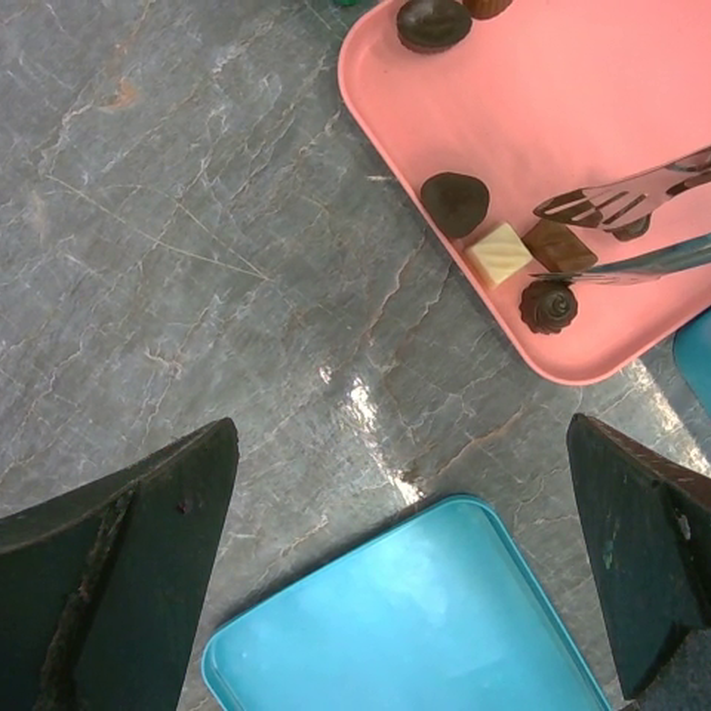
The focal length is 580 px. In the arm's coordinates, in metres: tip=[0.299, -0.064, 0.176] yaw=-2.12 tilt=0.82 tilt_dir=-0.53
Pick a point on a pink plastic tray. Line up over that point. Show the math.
Pink plastic tray: pixel (563, 95)
Going straight down, the gripper lands at: (412, 374)
Gap right in the image: about 0.080 m
Gap up in the image: about 0.145 m
Image right, in the arm's axes = (cos(yaw), sin(yaw)) = (cos(-2.12), sin(-2.12)) = (-0.522, -0.853)
Image up, in the arm's axes = (-sin(yaw), cos(yaw)) = (0.853, -0.522)
Move = gap right * image right + gap up * image up = 0.080 * (-0.522, -0.853) + 0.145 * (0.853, -0.522) = (0.082, -0.144) m
New position = tip + move = (0.299, -0.064) + (0.082, -0.144) = (0.381, -0.208) m
Length of the move = sqrt(0.082^2 + (-0.144)^2) = 0.166 m
Lined up to begin with (within 0.02 m)? 0.166 >= 0.02, so no
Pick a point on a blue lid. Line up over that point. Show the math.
Blue lid: pixel (431, 618)
Going straight down, the gripper lands at: (412, 374)
Gap right in the image: about 0.010 m
Gap up in the image: about -0.138 m
Image right, in the arm's axes = (cos(yaw), sin(yaw)) = (cos(-2.12), sin(-2.12)) = (-0.522, -0.853)
Image up, in the arm's axes = (-sin(yaw), cos(yaw)) = (0.853, -0.522)
Move = gap right * image right + gap up * image up = 0.010 * (-0.522, -0.853) + (-0.138) * (0.853, -0.522) = (-0.123, 0.064) m
New position = tip + move = (0.299, -0.064) + (-0.123, 0.064) = (0.176, 0.000) m
Length of the move = sqrt((-0.123)^2 + 0.064^2) = 0.139 m
Lined up to begin with (within 0.02 m)? 0.139 >= 0.02, so no
